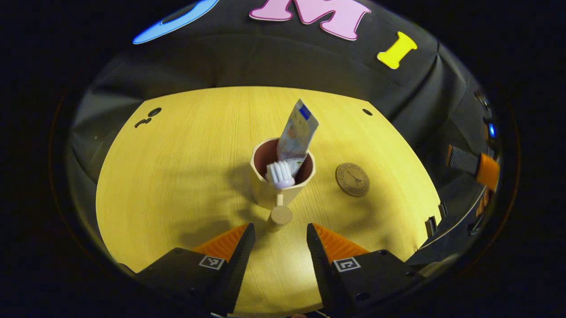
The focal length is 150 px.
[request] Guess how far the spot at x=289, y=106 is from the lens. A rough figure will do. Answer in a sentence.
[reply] Relative to the camera, the spot at x=289, y=106 sits at a depth of 0.42 metres.
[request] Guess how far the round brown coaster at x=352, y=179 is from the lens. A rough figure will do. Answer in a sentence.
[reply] Relative to the camera, the round brown coaster at x=352, y=179 sits at a depth of 0.30 metres.
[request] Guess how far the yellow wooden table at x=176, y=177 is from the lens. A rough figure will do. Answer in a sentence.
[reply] Relative to the camera, the yellow wooden table at x=176, y=177 sits at a depth of 0.21 metres.
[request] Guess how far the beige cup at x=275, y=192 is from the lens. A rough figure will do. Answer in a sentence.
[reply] Relative to the camera, the beige cup at x=275, y=192 sits at a depth of 0.15 metres.
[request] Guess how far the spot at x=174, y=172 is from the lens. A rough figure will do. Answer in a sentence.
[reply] Relative to the camera, the spot at x=174, y=172 sits at a depth of 0.21 metres.
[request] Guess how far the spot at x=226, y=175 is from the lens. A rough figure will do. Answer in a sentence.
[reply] Relative to the camera, the spot at x=226, y=175 sits at a depth of 0.24 metres.
